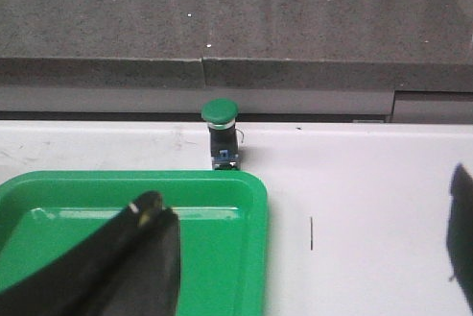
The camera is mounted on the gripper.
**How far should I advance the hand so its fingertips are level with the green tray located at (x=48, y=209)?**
About 30.1 centimeters.

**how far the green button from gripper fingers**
About 38.3 centimeters.

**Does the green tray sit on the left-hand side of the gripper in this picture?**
Yes.

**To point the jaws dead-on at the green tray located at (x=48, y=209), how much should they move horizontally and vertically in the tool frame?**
Left by 25.4 centimeters, down by 20.3 centimeters.

